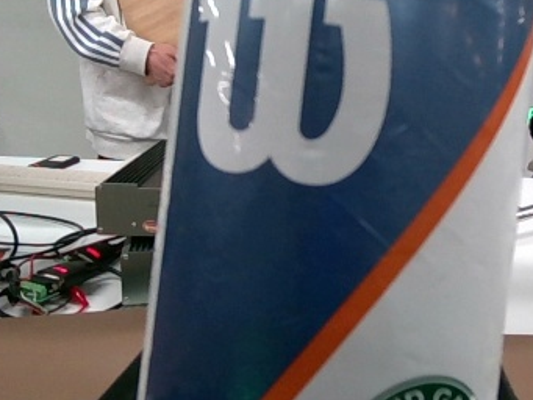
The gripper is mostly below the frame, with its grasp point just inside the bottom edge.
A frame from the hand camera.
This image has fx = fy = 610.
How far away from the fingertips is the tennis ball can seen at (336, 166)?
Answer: 9.4 cm
